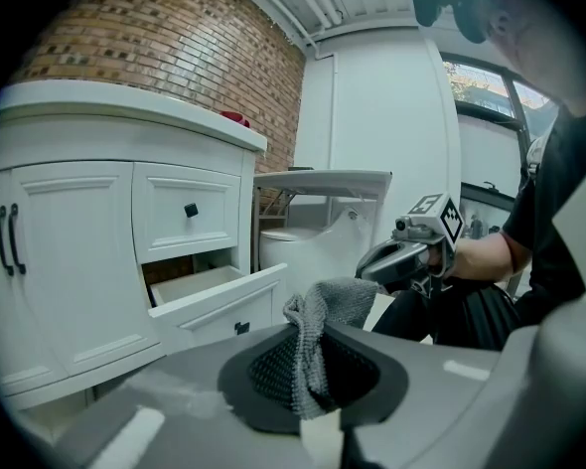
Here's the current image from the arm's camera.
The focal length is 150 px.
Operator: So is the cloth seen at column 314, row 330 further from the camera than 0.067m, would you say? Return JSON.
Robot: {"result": true}
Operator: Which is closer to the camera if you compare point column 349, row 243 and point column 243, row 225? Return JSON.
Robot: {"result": "point column 243, row 225"}
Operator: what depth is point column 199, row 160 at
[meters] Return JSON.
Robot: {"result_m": 0.339}
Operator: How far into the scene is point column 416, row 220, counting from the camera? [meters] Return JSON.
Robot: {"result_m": 0.196}
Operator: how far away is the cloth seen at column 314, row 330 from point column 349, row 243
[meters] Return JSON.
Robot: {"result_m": 0.688}
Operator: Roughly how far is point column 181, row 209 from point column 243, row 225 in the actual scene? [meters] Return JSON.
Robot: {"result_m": 0.204}
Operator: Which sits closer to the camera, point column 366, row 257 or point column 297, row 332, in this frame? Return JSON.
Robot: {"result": "point column 297, row 332"}
